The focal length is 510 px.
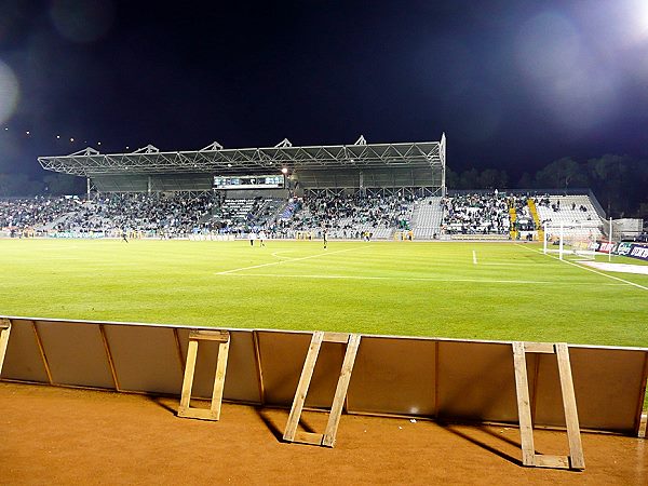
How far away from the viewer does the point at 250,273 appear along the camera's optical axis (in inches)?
909

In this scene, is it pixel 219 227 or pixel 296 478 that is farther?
pixel 219 227

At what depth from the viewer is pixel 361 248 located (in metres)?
44.8

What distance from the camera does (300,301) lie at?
15.1 meters

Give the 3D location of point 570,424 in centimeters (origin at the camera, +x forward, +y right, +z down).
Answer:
(558, 271, 200)

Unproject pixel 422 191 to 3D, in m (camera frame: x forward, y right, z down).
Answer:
(75.44, 14.70, -7.63)

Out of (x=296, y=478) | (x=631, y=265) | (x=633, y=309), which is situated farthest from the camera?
(x=631, y=265)

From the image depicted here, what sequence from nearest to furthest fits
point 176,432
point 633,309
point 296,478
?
point 296,478 → point 176,432 → point 633,309

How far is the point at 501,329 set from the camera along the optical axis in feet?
37.5

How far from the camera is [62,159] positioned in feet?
244

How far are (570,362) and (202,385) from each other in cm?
487

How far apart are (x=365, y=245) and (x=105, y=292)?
1422 inches

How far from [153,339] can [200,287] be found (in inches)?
447

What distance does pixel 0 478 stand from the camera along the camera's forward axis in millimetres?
4949

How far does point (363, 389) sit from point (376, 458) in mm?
1353

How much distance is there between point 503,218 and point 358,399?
66.2 meters

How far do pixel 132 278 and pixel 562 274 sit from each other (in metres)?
19.0

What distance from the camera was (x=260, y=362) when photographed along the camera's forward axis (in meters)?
6.96

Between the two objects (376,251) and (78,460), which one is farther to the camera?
(376,251)

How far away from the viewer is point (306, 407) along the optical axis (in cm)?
689

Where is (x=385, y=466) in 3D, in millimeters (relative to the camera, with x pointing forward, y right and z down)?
(5277, 635, 2321)

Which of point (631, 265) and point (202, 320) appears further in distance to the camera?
point (631, 265)

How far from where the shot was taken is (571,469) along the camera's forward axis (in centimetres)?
525
